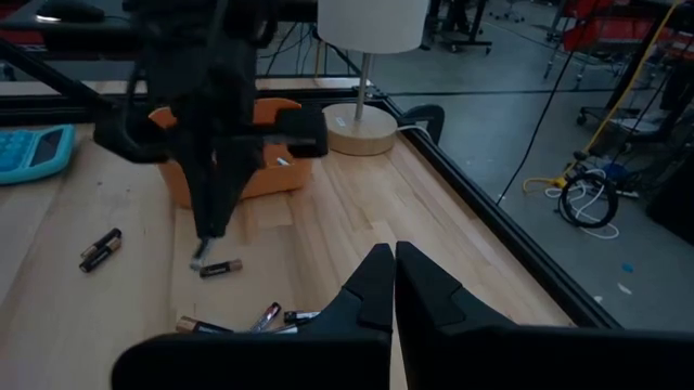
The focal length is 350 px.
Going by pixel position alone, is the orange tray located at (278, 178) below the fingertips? No.
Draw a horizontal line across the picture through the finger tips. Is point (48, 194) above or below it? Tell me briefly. Point (48, 194) appears above the finger tips in the picture.
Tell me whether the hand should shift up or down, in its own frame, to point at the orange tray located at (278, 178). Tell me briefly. Go down.
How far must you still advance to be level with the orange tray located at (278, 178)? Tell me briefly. Around 33.9 centimetres to go.
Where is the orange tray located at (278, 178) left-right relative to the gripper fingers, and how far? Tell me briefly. 10.4 centimetres left, roughly.
